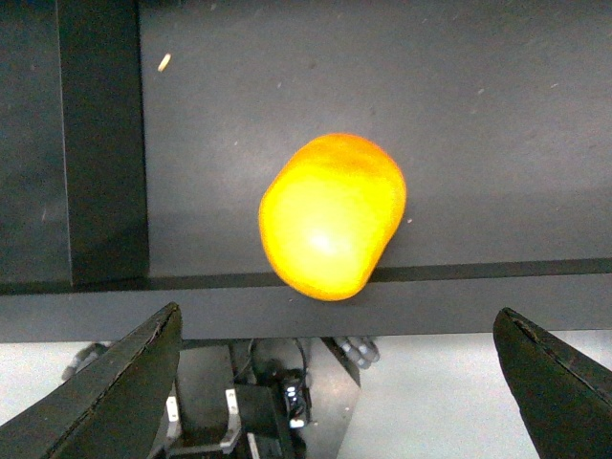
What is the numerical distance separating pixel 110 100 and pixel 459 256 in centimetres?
24.6

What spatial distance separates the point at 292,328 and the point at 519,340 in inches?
4.45

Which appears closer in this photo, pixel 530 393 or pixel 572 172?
pixel 530 393

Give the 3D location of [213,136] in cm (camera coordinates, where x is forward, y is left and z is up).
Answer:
(26.2, 6.4, 6.7)

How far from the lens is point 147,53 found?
0.27 meters

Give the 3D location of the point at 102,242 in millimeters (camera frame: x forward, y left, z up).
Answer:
(234, 126, -5)

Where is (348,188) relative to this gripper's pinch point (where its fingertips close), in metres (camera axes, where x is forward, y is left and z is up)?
(0.055, -0.009, 0.041)

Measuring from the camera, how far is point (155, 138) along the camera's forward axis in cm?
26.8

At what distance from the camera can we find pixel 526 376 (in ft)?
0.28

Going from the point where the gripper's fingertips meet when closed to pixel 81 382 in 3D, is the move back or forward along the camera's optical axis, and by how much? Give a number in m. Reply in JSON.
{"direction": "back", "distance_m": 0.031}

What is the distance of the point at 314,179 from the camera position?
6.15 inches

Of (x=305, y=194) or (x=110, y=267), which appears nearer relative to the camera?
(x=305, y=194)

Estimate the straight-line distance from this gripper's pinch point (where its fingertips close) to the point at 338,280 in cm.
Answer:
4.8

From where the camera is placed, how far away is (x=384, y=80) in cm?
24.9

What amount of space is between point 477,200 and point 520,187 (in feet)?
0.09

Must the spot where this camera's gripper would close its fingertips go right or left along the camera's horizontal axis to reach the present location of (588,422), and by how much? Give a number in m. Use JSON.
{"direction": "right", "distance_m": 0.045}

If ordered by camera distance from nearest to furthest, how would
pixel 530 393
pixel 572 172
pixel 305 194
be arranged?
pixel 530 393, pixel 305 194, pixel 572 172

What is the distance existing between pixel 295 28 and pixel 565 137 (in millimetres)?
188

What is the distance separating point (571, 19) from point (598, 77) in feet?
0.13

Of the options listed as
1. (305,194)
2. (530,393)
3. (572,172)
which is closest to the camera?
(530,393)

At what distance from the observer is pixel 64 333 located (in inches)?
7.66

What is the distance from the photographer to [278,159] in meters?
0.26

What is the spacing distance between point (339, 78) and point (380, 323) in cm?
16.3

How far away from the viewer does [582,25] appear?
23.6 centimetres

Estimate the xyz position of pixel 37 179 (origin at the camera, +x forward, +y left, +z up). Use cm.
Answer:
(27.1, 19.3, 3.9)

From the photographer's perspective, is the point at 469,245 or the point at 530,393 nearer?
the point at 530,393

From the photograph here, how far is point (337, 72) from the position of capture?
0.829ft
